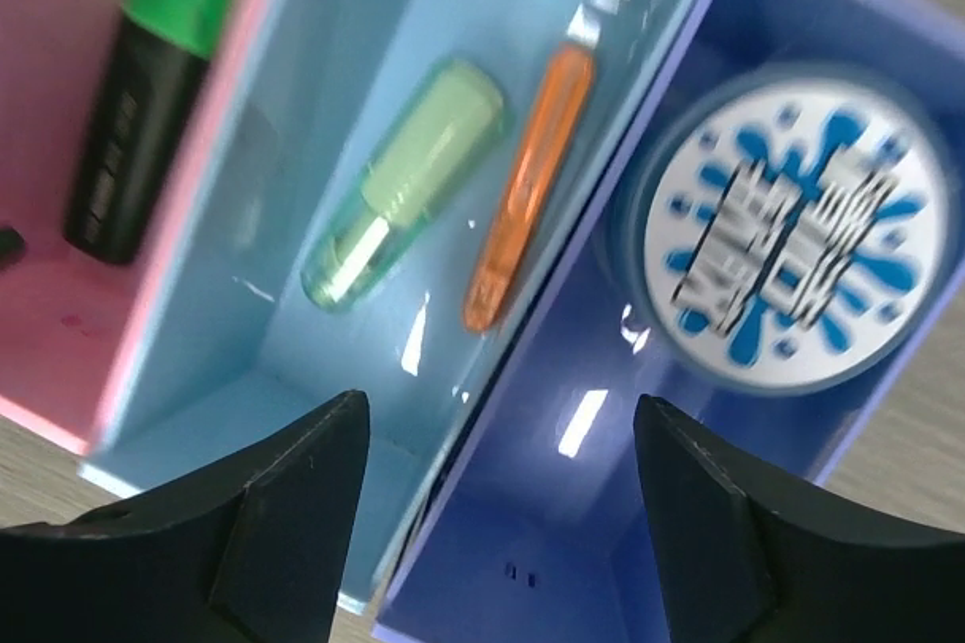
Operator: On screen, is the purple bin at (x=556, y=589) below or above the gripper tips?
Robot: below
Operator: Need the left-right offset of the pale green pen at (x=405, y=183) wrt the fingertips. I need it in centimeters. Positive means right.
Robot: -2.8
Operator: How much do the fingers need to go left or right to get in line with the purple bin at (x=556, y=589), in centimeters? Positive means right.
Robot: +1.7
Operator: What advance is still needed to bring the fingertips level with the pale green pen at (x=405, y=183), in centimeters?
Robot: 6.5
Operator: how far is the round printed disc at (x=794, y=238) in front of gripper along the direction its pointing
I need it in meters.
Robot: 0.010
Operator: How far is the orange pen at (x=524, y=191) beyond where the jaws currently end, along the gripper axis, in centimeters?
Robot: 5.5
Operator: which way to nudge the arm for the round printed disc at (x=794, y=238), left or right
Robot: right
